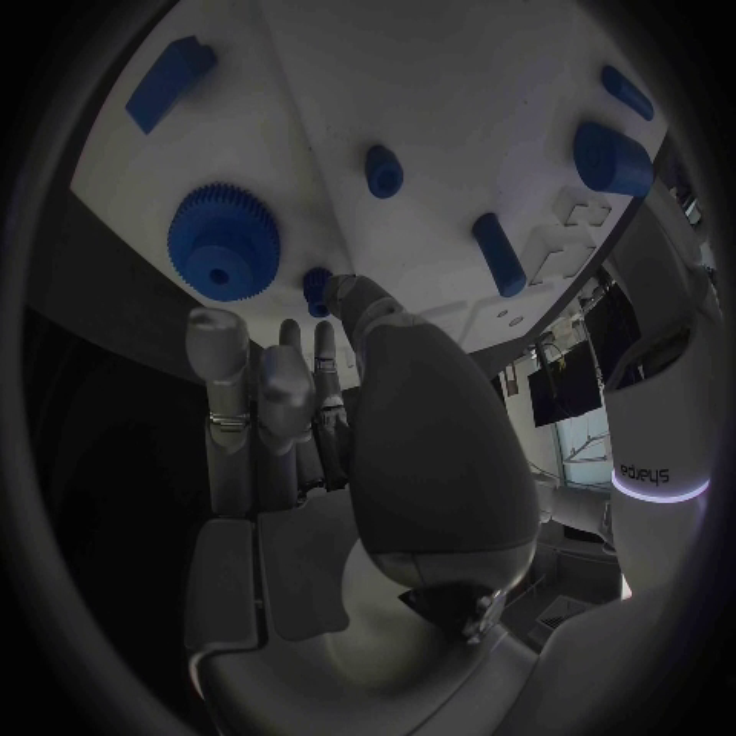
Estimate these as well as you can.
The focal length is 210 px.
Tell me the distance between the camera and the blue gear @ (224,238). (Unit: inches) Format: JSON
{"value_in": 2.9}
